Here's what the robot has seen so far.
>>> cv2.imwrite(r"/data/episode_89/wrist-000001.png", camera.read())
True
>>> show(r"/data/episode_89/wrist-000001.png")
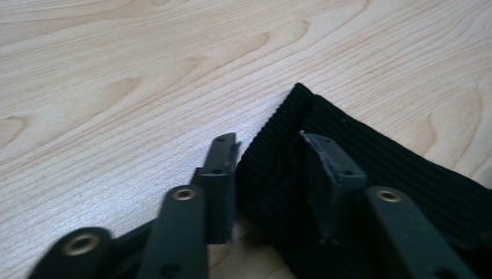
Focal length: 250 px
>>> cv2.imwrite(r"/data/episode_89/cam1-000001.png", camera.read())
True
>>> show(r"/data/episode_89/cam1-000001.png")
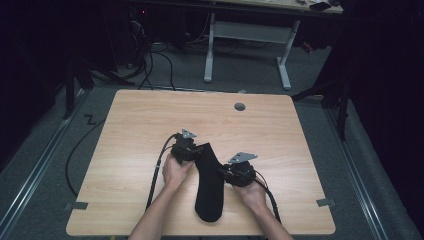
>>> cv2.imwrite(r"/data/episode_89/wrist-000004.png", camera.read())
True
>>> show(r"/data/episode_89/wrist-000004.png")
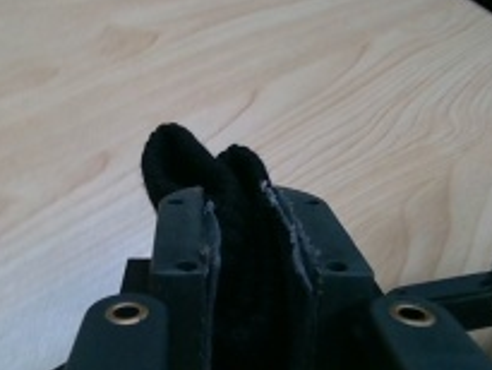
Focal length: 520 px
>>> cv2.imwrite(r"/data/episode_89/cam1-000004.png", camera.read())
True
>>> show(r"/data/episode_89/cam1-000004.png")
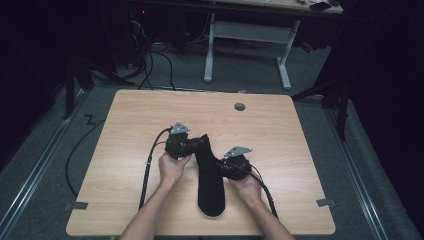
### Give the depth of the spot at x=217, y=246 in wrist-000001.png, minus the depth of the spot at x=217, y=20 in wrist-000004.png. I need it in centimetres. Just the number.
-22

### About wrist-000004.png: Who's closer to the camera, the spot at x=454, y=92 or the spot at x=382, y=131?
spot at x=382, y=131

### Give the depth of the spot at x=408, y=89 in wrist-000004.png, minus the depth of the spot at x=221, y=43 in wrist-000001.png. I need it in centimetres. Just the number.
18

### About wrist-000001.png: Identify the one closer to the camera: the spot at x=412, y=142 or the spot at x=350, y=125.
spot at x=350, y=125

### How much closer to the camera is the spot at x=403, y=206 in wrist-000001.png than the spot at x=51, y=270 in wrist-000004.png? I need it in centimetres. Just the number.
11

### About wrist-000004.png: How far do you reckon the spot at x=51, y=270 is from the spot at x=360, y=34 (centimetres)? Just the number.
27

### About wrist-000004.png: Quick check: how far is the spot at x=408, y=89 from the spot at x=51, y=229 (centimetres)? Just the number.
24

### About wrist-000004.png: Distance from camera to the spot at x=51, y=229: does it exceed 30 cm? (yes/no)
No.

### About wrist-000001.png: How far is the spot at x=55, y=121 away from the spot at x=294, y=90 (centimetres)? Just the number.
11

